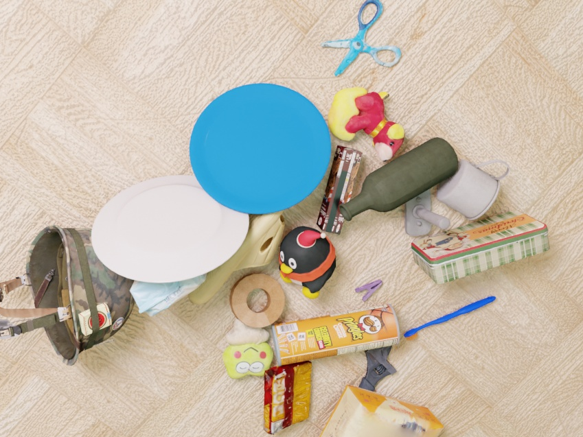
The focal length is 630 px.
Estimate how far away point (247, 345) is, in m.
1.108
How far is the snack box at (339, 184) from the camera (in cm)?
106.2
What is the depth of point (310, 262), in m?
1.008
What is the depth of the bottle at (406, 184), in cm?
103.6
